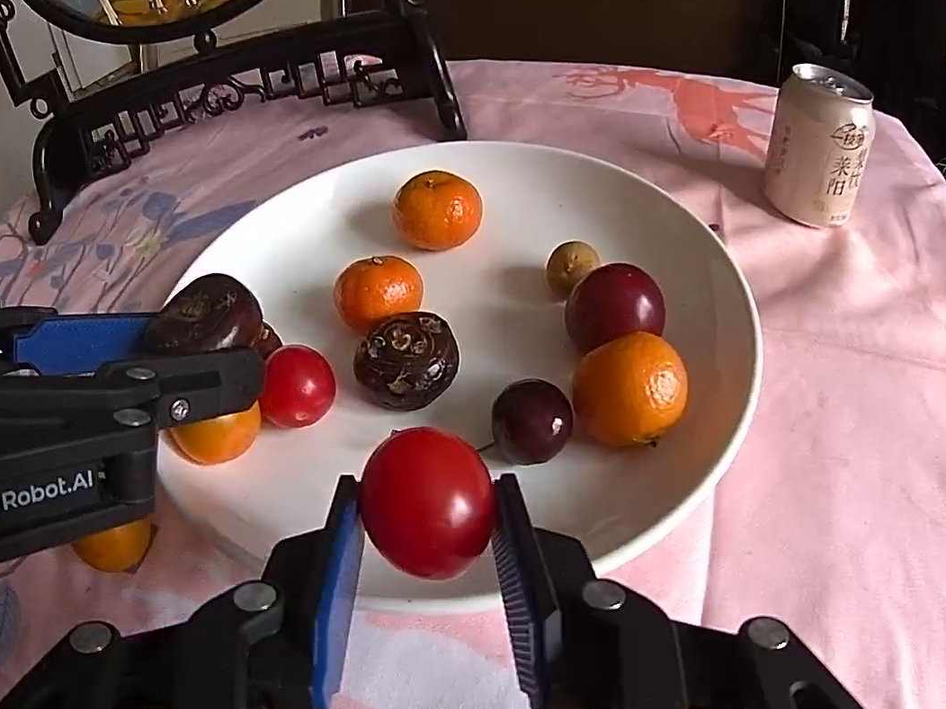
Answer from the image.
<question>If you guide a person sharing the camera's view toward the carved black stand seen at (221, 98) by clock directions, with 12 straight ahead, is it closer to 9 o'clock or 3 o'clock?
(A) 9 o'clock (B) 3 o'clock</question>
<answer>A</answer>
<question>Bucketing x into two bins where bin 0 is the right half, which does the part of the white plate seen at (726, 269) fall in, column 0 or column 1?
(A) column 0 (B) column 1</question>
<answer>A</answer>
